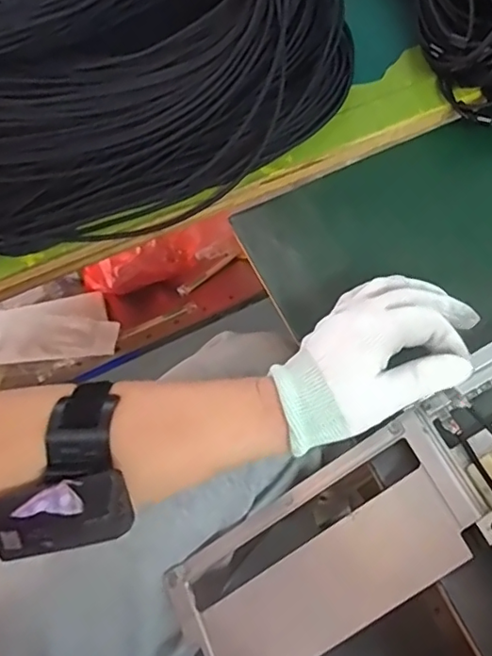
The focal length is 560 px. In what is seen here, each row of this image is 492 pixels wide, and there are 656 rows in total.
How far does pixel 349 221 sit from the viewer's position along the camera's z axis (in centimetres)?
48.7

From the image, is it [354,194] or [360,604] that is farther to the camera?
[354,194]

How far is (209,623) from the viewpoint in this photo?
390 millimetres

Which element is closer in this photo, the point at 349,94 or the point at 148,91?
the point at 148,91

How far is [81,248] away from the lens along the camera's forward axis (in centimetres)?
44.9

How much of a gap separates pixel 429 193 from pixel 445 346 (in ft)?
0.66

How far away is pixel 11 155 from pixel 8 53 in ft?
0.39

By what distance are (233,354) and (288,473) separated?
94 mm

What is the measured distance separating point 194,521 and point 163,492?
5.4 cm

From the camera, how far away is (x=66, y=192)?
1.476 ft

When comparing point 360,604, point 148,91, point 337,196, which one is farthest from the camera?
point 337,196

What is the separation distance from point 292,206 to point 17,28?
0.29 meters

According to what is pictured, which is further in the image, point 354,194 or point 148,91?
point 354,194

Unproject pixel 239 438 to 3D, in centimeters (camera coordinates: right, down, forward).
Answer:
(-0.2, 6.4, 35.1)

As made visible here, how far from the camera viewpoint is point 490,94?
0.45 meters

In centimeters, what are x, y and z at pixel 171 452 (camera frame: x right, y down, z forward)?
(-4.2, 7.2, 35.3)

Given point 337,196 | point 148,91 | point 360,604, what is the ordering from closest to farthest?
point 360,604 < point 148,91 < point 337,196

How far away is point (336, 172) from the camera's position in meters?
0.47

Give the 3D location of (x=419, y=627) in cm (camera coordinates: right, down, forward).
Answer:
(32.5, 54.2, 107.7)

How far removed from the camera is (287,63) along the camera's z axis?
430 mm

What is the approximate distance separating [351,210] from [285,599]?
0.30 m

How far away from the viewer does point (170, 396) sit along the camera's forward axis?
35.5 centimetres

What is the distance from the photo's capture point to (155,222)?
0.45 metres
